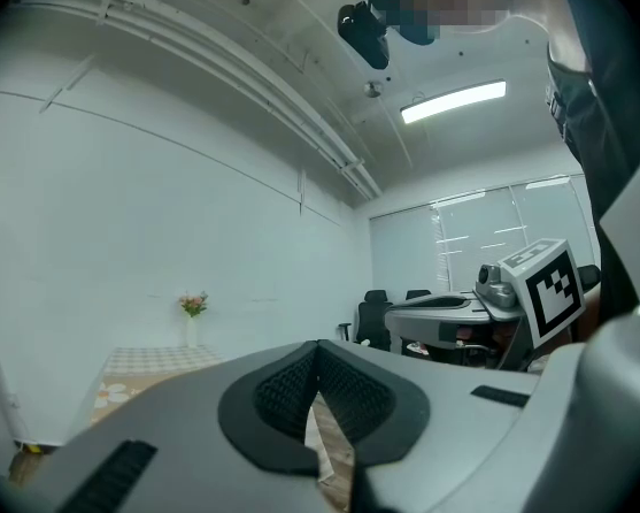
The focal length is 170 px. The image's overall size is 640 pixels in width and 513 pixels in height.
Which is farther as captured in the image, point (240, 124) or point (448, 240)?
point (448, 240)

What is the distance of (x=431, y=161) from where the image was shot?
214.1cm

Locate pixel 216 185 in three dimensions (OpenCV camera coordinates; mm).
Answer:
(-745, -521, 1104)

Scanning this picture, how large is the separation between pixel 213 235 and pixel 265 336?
0.862 metres

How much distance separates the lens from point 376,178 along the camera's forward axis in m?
2.647

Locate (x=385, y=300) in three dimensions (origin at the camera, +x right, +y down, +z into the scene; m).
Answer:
(0.853, 0.571, 2.164)

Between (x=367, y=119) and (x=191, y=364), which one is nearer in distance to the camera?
(x=191, y=364)

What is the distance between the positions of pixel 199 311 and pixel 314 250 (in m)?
1.254

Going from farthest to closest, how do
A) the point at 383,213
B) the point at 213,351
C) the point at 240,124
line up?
the point at 383,213, the point at 240,124, the point at 213,351

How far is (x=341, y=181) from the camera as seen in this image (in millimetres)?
2660

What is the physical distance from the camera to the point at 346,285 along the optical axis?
2.279 metres

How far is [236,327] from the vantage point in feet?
3.592

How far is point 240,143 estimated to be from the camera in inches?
51.06

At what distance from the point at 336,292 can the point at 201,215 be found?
161.8 cm

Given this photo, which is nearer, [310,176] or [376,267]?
[310,176]

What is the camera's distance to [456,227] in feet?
6.244

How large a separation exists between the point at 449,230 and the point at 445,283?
67.1 centimetres

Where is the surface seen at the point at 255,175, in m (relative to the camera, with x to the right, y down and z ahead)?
(-0.556, -0.715, 1.396)

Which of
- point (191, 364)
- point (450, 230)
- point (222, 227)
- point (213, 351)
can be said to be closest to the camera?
point (191, 364)

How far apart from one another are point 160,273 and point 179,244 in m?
0.209

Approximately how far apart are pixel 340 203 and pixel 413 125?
5.228 feet

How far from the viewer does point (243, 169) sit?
1297 mm

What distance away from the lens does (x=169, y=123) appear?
31.83 inches
